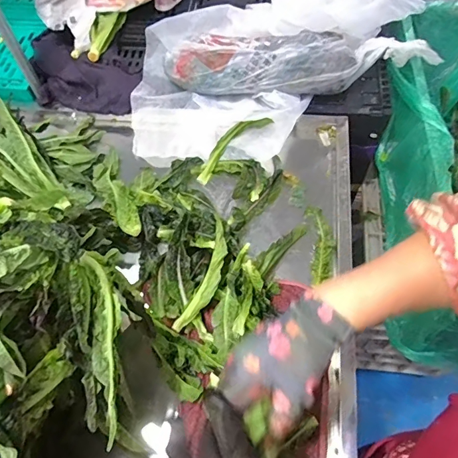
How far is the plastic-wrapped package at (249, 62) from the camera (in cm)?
69.2
